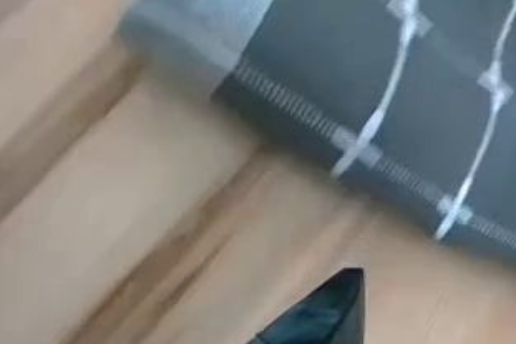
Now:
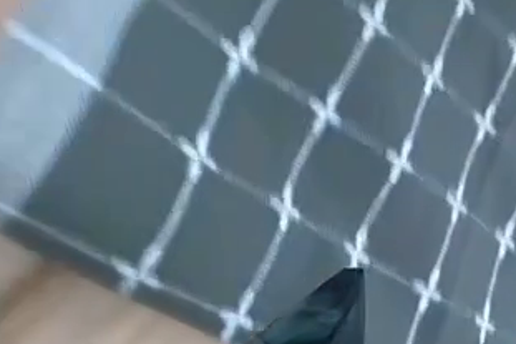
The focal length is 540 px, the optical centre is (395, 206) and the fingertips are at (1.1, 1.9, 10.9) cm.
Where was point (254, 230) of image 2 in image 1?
[468, 111]
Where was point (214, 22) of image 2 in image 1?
out of view
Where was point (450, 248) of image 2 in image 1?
out of view
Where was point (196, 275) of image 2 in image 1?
[414, 156]
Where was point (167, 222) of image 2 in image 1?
[387, 90]
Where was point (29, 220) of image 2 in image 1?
[251, 72]
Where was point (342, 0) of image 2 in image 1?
out of view
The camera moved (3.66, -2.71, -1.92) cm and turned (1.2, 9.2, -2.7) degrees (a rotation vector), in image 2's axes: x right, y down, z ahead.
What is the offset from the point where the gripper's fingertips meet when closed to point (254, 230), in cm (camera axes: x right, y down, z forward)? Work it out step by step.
Match in image 1: (468, 111)
Lens distortion: small
With the camera's turn undone = (468, 111) rotated by (-1.2, -9.2, 2.7) degrees = (385, 125)
Shift in x = 385 - 254 = 131 px
Pixels from centre = 385 - 395 = -10 px
Depth = (focal length × move right - pixels from centre × move ahead) / shift = (540 × 3.66 - (-10) × (-1.92)) / 131 = (1976.4 - 19.2) / 131 = 1957.2 / 131 = 14.9 cm
Right of the camera = (x - centre x) × depth / focal length = (254 - 395) × 14.9 / 540 = -3.9 cm
Down from the camera = (y - centre y) × depth / focal length = (230 - 206) × 14.9 / 540 = 0.7 cm
Offset = (right, down, depth) - fingertips = (-3.9, 0.7, 14.9) - (1.1, 1.9, 10.9) = (-5.0, -1.2, 4.0) cm
Between the fingers? no
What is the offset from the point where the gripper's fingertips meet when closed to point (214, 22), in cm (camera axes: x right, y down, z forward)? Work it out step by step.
Match in image 1: out of view, so can't triangulate
Depth by eye ≈ 14.8 cm
Right of the camera = (x - centre x) × depth / focal length = (214 - 395) × 14.8 / 540 = -5.0 cm
Down from the camera = (y - centre y) × depth / focal length = (22 - 206) × 14.8 / 540 = -5.0 cm
Offset = (right, down, depth) - fingertips = (-5.0, -5.0, 14.8) - (1.1, 1.9, 10.9) = (-6.1, -6.9, 3.9) cm
Between the fingers? no
